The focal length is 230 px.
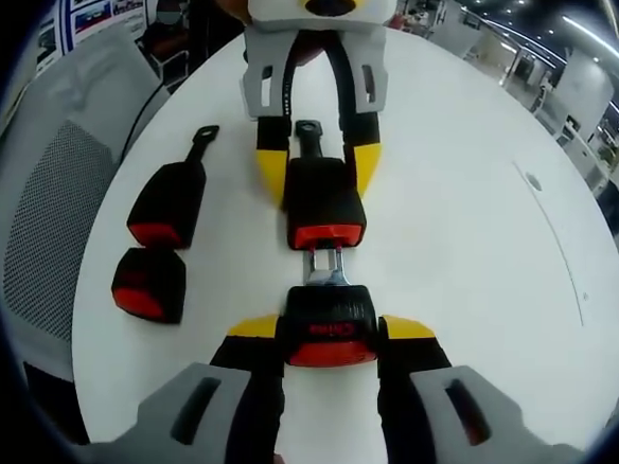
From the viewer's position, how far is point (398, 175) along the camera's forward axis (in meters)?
0.211

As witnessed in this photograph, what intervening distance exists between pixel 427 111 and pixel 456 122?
2.17 inches

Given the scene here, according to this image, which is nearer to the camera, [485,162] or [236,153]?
[236,153]

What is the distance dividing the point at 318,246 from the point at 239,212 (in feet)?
0.235

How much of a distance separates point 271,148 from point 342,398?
160mm

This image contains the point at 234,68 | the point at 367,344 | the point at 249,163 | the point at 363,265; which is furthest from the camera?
the point at 234,68

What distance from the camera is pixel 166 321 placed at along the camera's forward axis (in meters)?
0.112

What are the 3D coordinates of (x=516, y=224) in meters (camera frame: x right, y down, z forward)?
(0.262, -0.007, 0.195)

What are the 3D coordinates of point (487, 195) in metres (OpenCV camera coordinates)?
(0.219, -0.044, 0.213)

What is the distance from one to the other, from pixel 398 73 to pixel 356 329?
478 mm

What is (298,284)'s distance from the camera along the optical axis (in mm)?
146

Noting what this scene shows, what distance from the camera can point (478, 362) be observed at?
114mm

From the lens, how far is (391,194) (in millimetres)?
196

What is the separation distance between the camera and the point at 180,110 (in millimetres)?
261

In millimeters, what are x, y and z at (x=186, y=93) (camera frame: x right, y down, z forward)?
(-218, -235, 292)

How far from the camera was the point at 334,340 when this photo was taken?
3.93 inches

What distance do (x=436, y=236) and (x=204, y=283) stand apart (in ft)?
0.617

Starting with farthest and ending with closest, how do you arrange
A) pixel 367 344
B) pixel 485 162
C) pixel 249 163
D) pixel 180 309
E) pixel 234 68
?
1. pixel 234 68
2. pixel 485 162
3. pixel 249 163
4. pixel 180 309
5. pixel 367 344

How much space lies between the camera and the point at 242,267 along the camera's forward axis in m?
0.149

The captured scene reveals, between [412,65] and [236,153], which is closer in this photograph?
[236,153]

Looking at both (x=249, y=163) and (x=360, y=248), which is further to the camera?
(x=249, y=163)

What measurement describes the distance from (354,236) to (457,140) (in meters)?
0.255

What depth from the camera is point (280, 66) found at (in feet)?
0.338
